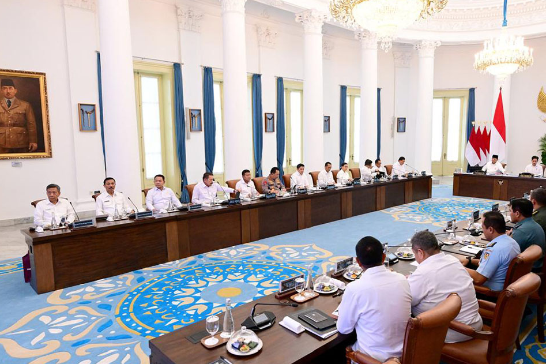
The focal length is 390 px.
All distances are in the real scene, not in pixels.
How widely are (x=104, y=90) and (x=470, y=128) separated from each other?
42.3 feet

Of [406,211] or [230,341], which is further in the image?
[406,211]

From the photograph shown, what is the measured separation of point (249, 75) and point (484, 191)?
24.7ft

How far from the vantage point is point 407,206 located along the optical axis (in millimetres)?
9903

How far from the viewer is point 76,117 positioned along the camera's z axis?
344 inches

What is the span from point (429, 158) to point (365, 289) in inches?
472

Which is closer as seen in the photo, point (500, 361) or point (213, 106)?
point (500, 361)

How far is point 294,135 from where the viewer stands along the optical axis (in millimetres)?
12969

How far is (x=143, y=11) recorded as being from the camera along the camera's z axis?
9.47 metres

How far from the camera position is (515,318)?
235cm

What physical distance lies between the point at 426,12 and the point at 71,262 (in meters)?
5.88

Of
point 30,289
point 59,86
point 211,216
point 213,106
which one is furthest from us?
point 213,106

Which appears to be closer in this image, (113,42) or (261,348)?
(261,348)

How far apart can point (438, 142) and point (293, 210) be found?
10486 mm

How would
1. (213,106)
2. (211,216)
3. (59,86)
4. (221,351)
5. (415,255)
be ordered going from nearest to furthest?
(221,351), (415,255), (211,216), (59,86), (213,106)

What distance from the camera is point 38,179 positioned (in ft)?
27.4

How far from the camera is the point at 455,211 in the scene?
9.14 metres

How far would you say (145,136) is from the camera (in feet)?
32.8

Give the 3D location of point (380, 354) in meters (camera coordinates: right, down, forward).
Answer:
(0.60, 0.96, 2.10)

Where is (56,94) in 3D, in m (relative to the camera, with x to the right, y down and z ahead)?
(-4.64, -1.86, 8.47)

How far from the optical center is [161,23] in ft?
32.0

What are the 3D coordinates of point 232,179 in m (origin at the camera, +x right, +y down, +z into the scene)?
(-0.94, -0.06, 8.99)

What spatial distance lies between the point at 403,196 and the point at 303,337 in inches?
334
